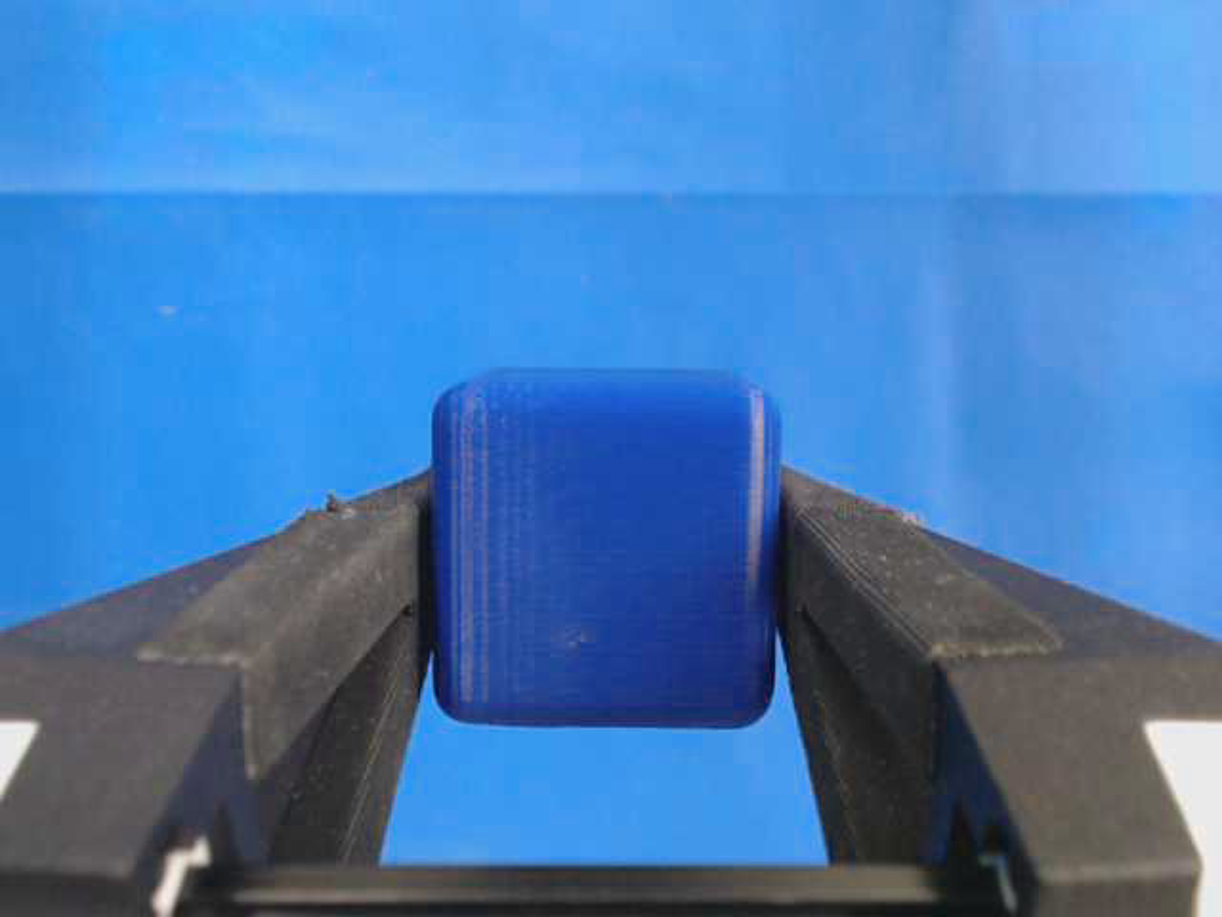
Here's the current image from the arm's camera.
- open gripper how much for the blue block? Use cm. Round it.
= 4
